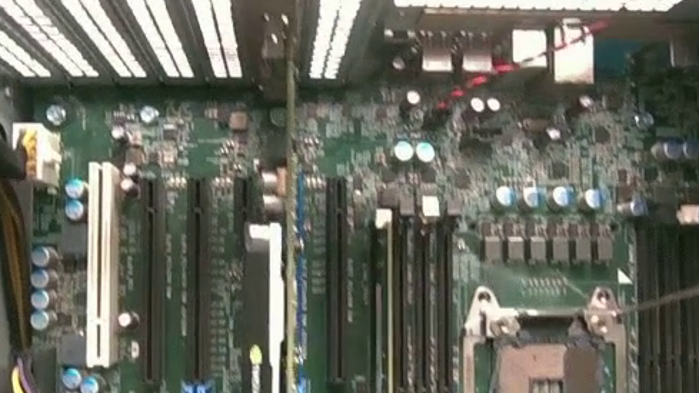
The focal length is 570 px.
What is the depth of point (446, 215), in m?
0.239
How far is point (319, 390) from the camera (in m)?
0.250
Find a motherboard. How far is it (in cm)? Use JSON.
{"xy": [462, 240], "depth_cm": 25.6}
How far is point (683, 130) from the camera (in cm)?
26.3
